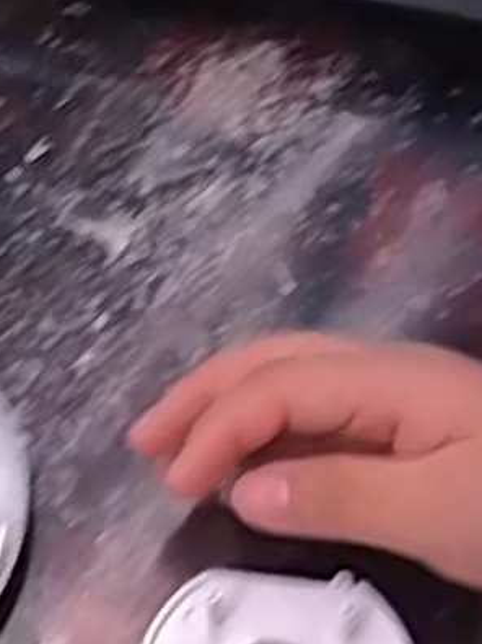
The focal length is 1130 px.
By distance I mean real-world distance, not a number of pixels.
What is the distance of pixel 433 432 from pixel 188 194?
16.2 cm

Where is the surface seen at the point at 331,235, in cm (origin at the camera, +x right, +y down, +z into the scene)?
(3.2, -3.1, 40.1)

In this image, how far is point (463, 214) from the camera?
40.9 cm

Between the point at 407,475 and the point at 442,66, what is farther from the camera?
the point at 442,66

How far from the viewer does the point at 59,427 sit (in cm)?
36.2

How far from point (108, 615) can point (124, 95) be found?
208 millimetres

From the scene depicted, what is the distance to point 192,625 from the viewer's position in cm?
30.1

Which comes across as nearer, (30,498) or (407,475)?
(407,475)

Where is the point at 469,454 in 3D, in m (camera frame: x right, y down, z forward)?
(0.055, 0.032, 0.279)

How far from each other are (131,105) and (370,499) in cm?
21.6

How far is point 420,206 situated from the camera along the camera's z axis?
1.343ft

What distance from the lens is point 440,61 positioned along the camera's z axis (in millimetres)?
432

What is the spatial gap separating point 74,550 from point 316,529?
0.089m

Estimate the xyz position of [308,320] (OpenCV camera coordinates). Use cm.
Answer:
(2.3, -0.1, 38.4)

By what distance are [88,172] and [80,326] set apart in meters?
0.068

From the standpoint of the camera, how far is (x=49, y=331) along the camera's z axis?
1.252ft

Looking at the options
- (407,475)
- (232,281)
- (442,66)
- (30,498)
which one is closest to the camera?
(407,475)

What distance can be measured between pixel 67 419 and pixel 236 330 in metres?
0.065

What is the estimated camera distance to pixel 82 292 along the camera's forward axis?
390 mm

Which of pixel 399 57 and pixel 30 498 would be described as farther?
pixel 399 57

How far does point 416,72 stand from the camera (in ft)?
1.435

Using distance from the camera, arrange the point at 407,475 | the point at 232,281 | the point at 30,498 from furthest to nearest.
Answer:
the point at 232,281
the point at 30,498
the point at 407,475

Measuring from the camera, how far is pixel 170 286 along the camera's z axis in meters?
0.390
